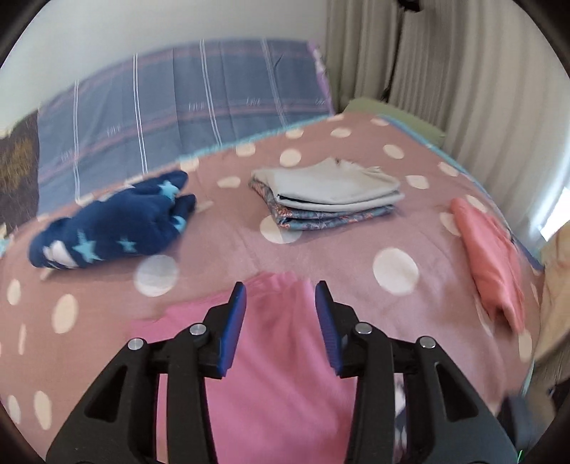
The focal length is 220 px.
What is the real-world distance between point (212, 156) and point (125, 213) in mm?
506

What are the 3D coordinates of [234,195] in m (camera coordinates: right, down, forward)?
(-0.098, -0.074, 0.438)

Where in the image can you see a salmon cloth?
(492, 261)

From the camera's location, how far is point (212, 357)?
0.207 feet

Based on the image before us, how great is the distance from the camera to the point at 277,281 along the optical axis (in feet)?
0.865

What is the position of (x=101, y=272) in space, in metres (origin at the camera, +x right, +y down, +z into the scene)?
(-0.291, 0.064, 0.258)

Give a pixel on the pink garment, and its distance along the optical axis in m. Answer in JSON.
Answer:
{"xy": [281, 364], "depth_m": 0.195}

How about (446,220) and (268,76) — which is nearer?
(446,220)

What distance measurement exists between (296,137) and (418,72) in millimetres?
776

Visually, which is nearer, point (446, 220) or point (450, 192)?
point (446, 220)

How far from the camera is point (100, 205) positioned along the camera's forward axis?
0.762 ft

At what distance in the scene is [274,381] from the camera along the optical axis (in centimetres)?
18.3

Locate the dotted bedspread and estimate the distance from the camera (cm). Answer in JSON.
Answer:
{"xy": [321, 246], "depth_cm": 30.9}

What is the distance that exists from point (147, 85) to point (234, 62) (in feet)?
1.318

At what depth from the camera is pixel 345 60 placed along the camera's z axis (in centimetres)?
104.5

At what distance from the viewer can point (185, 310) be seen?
9.25 inches

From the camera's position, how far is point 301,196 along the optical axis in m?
0.302

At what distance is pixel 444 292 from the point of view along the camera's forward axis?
24.1 cm

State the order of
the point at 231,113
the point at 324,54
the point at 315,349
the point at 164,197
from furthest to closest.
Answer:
1. the point at 324,54
2. the point at 231,113
3. the point at 164,197
4. the point at 315,349

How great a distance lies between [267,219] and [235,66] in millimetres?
860
